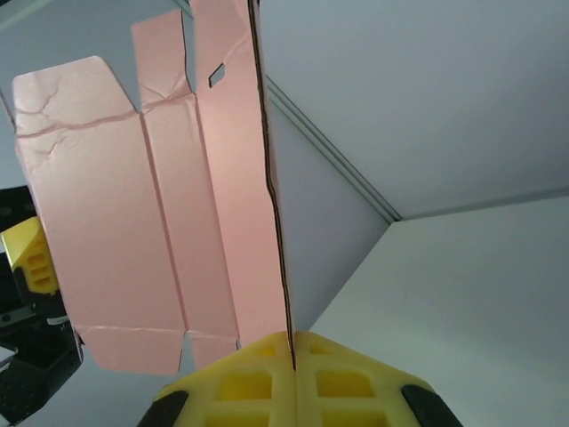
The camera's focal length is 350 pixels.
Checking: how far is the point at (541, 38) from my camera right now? 38.3 cm.
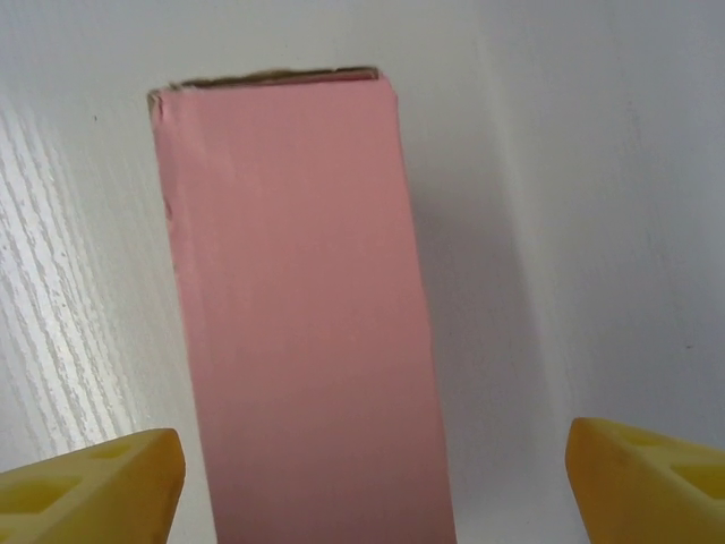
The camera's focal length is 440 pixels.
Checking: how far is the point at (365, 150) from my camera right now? 6.9 cm.
